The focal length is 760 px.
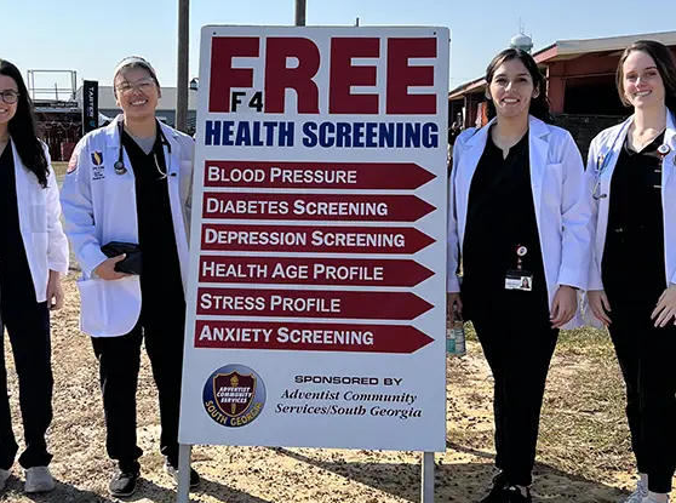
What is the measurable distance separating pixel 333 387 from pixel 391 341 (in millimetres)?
303

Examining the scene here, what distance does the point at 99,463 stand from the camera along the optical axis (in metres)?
3.83

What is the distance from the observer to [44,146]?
3.56 meters

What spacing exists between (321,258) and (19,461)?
5.82 ft

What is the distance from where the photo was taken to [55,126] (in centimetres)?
3856

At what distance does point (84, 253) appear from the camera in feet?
10.5

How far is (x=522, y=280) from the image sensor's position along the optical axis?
9.93ft

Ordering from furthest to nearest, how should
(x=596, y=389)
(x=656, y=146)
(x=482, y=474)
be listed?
(x=596, y=389)
(x=482, y=474)
(x=656, y=146)

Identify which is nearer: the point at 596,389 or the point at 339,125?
the point at 339,125

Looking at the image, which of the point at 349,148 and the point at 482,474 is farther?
the point at 482,474

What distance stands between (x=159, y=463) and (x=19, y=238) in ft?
4.43

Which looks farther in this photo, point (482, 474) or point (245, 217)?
point (482, 474)

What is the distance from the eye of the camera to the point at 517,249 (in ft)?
10.0

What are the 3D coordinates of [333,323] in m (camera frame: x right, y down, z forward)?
(-0.02, 0.29, 3.10)

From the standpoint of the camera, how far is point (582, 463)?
3.95m

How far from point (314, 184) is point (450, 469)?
1.73m

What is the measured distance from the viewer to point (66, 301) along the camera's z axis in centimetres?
766

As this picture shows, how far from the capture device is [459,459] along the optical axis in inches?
159

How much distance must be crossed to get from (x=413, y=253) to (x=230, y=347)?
0.84 metres

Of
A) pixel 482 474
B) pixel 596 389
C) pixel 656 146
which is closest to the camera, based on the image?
pixel 656 146

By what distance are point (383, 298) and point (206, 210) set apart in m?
0.81

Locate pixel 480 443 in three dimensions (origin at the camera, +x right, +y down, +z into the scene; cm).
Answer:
(79, 106, 426)

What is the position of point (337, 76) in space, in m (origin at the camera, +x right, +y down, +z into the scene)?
(0.00, -0.72, 3.14)
